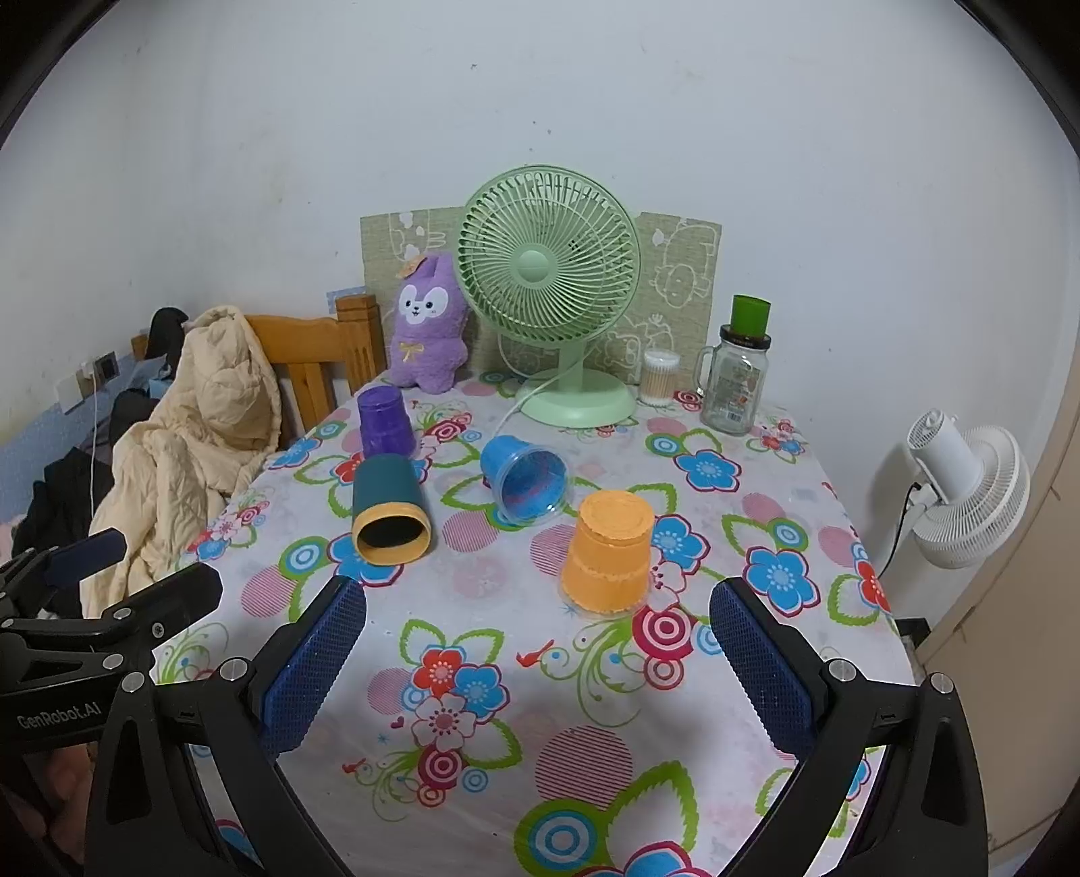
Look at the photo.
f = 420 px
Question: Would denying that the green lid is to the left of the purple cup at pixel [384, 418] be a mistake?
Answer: no

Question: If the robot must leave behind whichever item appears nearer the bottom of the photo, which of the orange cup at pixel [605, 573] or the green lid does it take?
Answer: the green lid

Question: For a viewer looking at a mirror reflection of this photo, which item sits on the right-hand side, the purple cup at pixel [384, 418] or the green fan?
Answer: the purple cup

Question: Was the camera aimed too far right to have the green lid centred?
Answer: no

